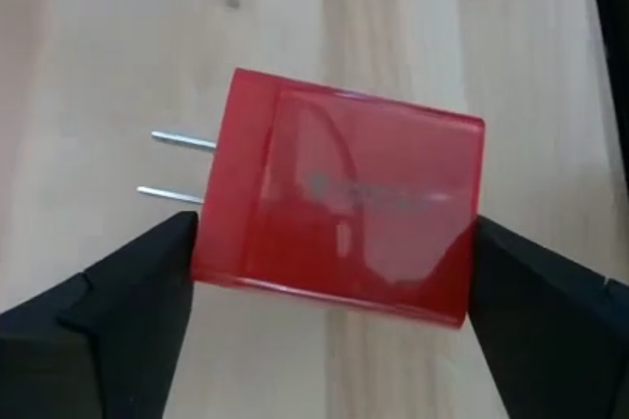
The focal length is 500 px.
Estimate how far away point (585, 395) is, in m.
0.07
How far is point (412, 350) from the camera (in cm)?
14.0
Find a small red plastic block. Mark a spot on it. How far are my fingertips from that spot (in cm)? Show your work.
Where the fingertips would meet: pixel (324, 235), depth: about 11.0 cm
Small red plastic block: pixel (340, 210), depth: about 9.9 cm
Forward = object depth - fingertip depth = 9.9 - 11.0 = -1.1 cm
Right of the fingertips: about 0.2 cm
Down from the fingertips: about -0.7 cm
Distance = sqrt(forward^2 + right^2 + down^2) = sqrt((-1.1)^2 + 0.2^2 + (-0.7)^2) = 1.3 cm
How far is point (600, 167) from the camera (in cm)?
15.6
